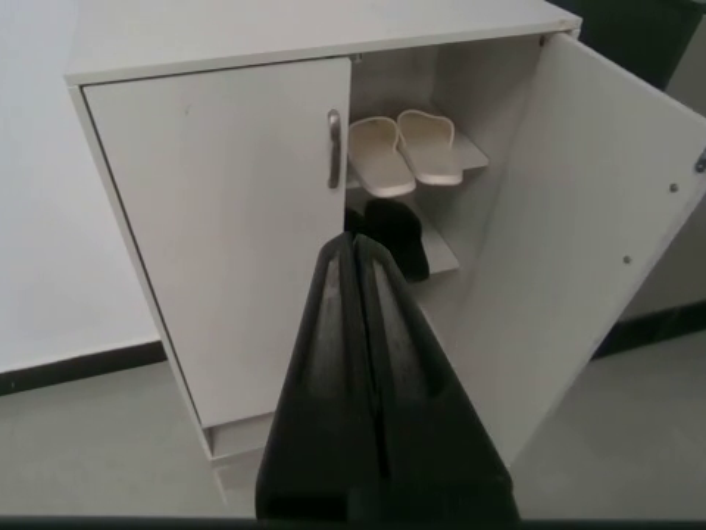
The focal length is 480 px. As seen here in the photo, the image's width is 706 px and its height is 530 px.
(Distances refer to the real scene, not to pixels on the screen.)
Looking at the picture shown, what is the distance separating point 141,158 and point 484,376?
2.011 ft

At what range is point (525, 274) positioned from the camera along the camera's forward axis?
638 mm

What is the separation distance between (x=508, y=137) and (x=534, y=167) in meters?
0.05

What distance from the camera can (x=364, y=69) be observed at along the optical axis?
712mm

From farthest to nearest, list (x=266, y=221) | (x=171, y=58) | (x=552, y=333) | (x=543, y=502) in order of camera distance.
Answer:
1. (x=543, y=502)
2. (x=552, y=333)
3. (x=266, y=221)
4. (x=171, y=58)

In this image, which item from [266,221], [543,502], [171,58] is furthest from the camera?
[543,502]

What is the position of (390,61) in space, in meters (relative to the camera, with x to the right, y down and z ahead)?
(0.053, -0.299, 0.719)

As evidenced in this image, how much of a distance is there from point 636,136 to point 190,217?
0.41 m

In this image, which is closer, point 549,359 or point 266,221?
point 266,221

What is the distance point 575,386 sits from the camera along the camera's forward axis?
1.03 m

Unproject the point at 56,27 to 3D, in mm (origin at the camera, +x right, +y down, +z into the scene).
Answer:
(-347, -279, 542)

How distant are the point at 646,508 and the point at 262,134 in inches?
35.95

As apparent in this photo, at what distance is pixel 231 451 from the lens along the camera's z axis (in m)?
0.85

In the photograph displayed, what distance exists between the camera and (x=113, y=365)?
938 millimetres

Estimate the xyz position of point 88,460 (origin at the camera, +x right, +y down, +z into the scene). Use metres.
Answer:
(-0.477, 0.353, 0.832)

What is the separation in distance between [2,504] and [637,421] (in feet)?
3.87

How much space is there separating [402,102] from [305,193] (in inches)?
13.68

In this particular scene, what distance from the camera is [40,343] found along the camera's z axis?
33.51 inches

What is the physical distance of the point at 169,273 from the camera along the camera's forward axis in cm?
50.5

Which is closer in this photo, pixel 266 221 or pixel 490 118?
pixel 266 221

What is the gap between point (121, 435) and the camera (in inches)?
34.16

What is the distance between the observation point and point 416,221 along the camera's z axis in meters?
0.80

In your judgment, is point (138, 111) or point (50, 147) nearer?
point (138, 111)
